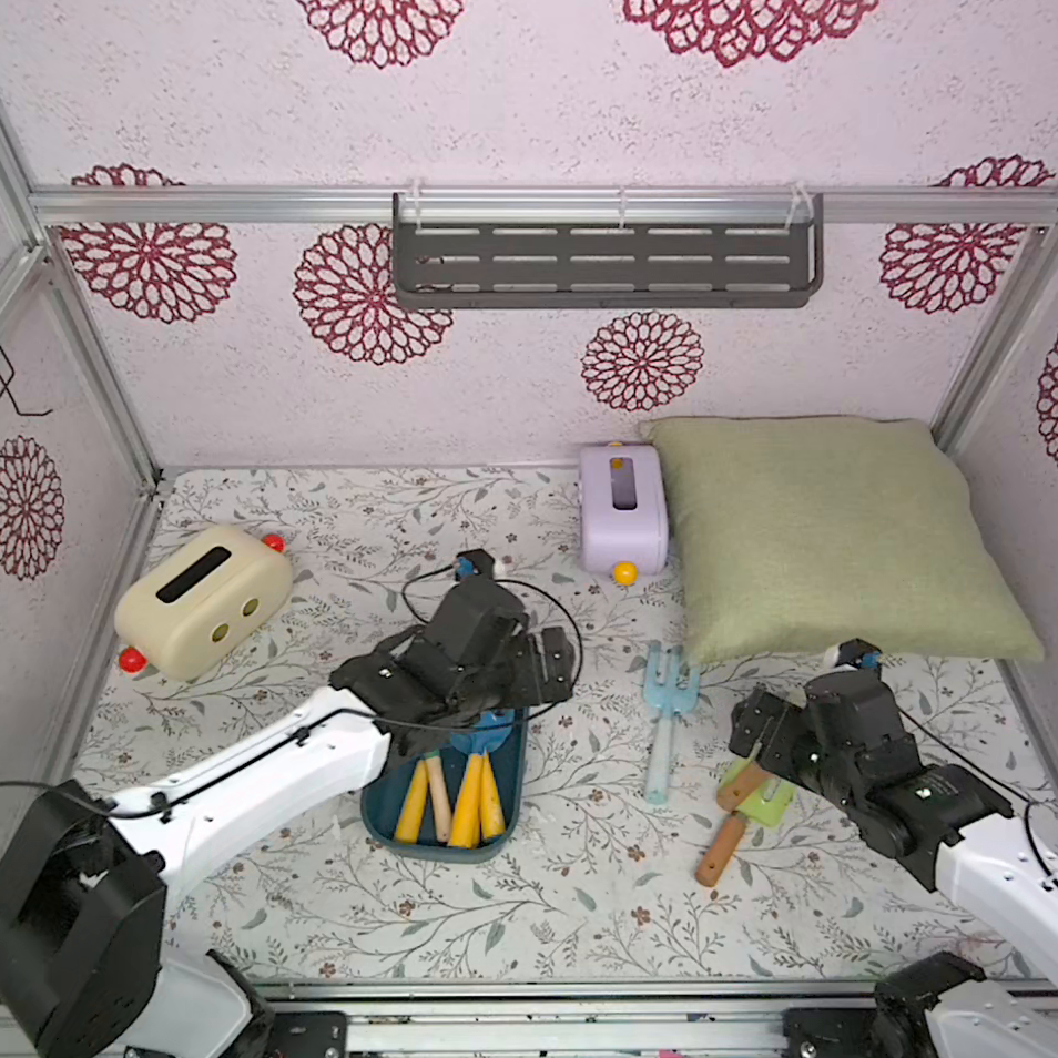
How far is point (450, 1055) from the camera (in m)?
0.77
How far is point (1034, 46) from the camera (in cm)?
84.7
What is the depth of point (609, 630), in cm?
106.3
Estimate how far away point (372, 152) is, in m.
0.92
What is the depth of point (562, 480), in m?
1.23
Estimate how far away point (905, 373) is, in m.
1.17
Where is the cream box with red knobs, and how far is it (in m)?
(199, 604), 0.967 m
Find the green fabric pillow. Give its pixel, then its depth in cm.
(860, 532), 99.0 cm
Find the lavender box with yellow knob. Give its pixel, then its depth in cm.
(623, 512), 106.6 cm
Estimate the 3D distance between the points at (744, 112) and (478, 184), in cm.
29.9
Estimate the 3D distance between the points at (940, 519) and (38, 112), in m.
1.13
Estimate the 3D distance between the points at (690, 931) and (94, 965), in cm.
60.1
